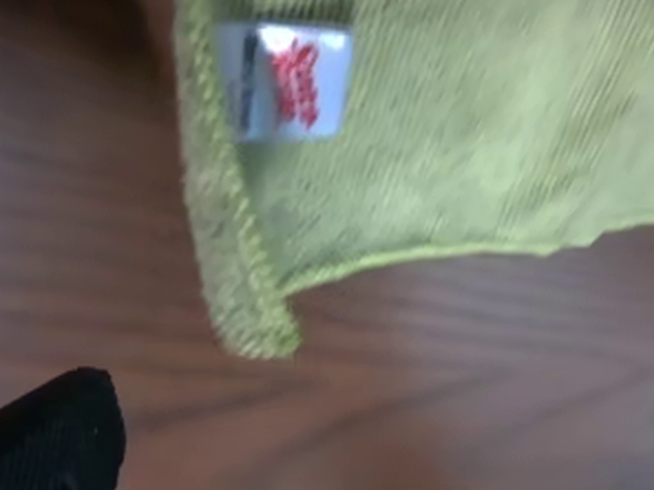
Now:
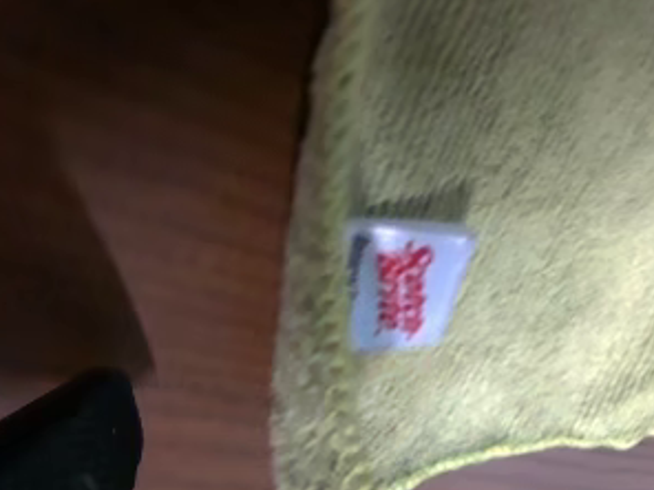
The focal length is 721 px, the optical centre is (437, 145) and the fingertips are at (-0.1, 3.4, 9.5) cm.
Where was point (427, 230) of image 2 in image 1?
[309, 30]
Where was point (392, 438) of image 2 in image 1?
[315, 229]
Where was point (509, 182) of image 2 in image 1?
out of view
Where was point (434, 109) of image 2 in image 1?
out of view
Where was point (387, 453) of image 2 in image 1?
[313, 243]
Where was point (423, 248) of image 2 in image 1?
[307, 45]
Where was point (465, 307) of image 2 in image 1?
[367, 110]
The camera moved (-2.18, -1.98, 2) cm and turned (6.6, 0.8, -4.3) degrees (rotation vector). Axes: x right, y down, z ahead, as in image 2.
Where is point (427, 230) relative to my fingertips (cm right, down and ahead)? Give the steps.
Same point in image 1: (309, 30)
Lens distortion: small
Without the rotation = (309, 30) rotated by (-6.6, -0.8, 4.3) degrees = (306, 104)
Shift in y = 104 − 230 = -126 px
Pixels from centre = 104 − 145 = -41 px
Depth = (focal length × move down − pixels from centre × move ahead) / shift = (721 × (-1.98) − (-41) × 2) / (-126) = (-1427.58 − (-82)) / (-126) = -1345.58 / (-126) = 10.7 cm
Right of the camera = (x − centre x) × depth / focal length = (427 − 437) × 10.7 / 721 = -0.1 cm
Down from the camera = (y − centre y) × depth / focal length = (230 − 145) × 10.7 / 721 = 1.3 cm
From the fingertips = (right, down, depth) − fingertips = (-0.1, 1.3, 10.7) − (-0.1, 3.4, 9.5) = (0.0, -2.1, 1.2) cm
Is that point where the fingertips would close? no
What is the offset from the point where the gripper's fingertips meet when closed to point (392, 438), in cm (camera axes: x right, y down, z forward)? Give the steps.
Same point in image 1: (315, 229)
Lens distortion: small
Without the rotation = (315, 229) rotated by (-6.6, -0.8, 4.3) degrees = (293, 305)
Shift in y = 305 − 438 = -133 px
Pixels from centre = 305 − 145 = 160 px
Depth = (focal length × move down − pixels from centre × move ahead) / shift = (721 × (-1.98) − 160 × 2) / (-133) = (-1427.58 − 320) / (-133) = -1747.58 / (-133) = 13.1 cm
Right of the camera = (x − centre x) × depth / focal length = (392 − 437) × 13.1 / 721 = -0.8 cm
Down from the camera = (y − centre y) × depth / focal length = (438 − 145) × 13.1 / 721 = 5.3 cm
From the fingertips = (right, down, depth) − fingertips = (-0.8, 5.3, 13.1) − (-0.1, 3.4, 9.5) = (-0.7, 1.9, 3.6) cm
Is that point where the fingertips would close? no
